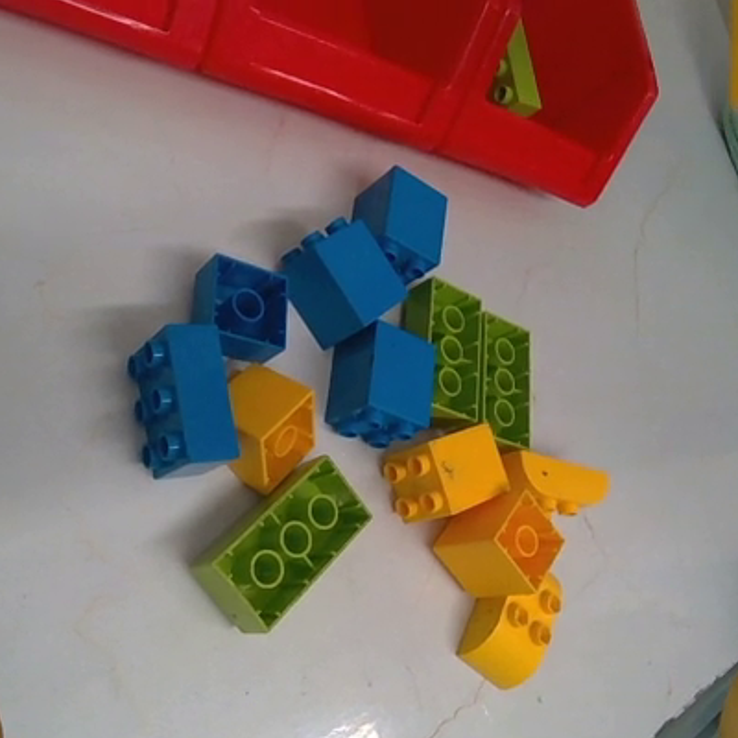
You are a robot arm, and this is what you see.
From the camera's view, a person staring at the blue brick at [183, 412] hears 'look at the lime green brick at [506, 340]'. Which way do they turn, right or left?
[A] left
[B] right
B

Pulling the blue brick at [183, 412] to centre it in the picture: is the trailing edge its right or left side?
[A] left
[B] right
A

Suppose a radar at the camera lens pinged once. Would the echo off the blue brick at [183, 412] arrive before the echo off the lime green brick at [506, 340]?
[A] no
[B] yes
B

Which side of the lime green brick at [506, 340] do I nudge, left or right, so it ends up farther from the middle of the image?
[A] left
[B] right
A

